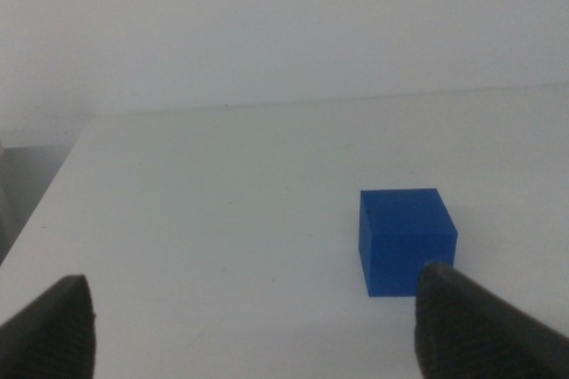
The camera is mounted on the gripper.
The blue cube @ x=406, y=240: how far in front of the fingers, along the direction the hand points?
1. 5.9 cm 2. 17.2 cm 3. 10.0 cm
2
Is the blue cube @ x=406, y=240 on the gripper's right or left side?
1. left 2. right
2
